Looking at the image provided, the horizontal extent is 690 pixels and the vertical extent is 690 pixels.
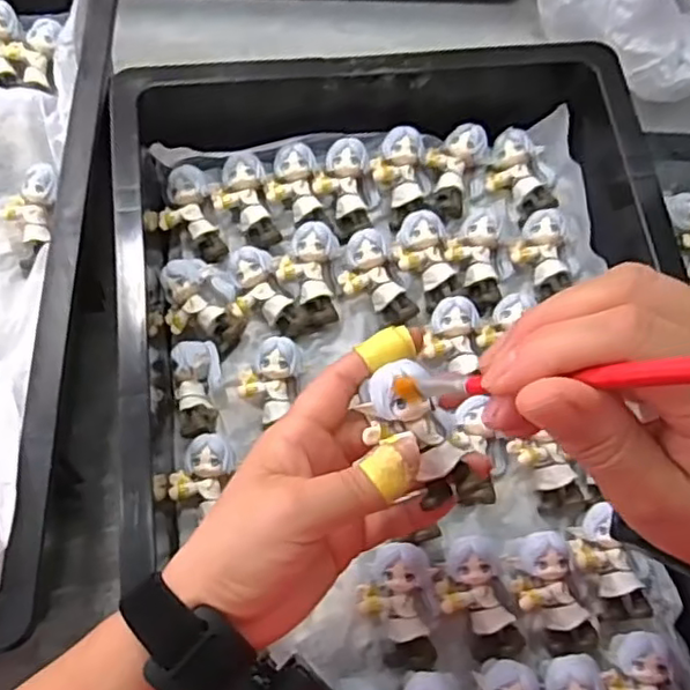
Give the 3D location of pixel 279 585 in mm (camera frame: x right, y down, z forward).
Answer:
(-25, 90, 246)

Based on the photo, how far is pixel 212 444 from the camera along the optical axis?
1.205ft

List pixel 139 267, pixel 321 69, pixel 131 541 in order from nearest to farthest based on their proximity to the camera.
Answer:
pixel 131 541 → pixel 139 267 → pixel 321 69

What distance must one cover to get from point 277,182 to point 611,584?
0.312 m

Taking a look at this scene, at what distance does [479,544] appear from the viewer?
0.358 meters

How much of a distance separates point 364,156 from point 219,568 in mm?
310

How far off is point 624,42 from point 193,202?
312 mm

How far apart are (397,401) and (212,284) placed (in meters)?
0.189

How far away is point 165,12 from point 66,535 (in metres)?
0.426

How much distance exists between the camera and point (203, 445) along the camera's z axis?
36.7 centimetres

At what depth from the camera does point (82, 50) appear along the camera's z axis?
436 mm

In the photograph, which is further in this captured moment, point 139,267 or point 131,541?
point 139,267

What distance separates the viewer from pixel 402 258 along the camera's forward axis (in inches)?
17.52

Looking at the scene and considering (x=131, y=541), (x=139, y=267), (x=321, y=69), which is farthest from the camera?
(x=321, y=69)

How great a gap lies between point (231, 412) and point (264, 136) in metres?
0.185

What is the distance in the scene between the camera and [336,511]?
0.252 meters

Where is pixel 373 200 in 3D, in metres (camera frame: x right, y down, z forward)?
(0.016, -0.090, 0.485)

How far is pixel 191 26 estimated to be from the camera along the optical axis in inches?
23.10

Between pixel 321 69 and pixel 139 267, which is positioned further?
pixel 321 69

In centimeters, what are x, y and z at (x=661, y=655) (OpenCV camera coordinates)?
(15.6, 15.6, 34.0)

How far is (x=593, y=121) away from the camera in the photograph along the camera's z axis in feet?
1.583

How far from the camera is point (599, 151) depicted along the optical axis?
0.481 m
